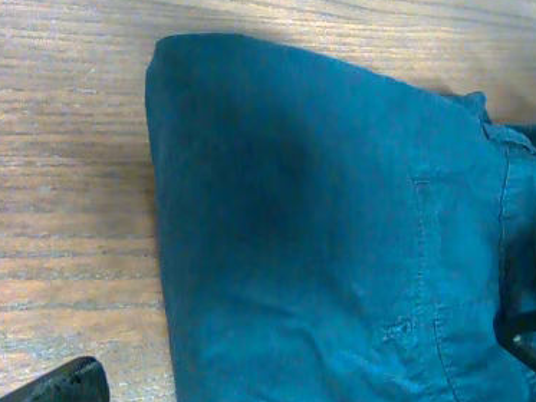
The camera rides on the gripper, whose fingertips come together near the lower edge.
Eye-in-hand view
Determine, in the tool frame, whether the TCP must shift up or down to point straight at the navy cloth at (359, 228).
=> down
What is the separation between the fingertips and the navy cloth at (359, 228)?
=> 18.4 centimetres
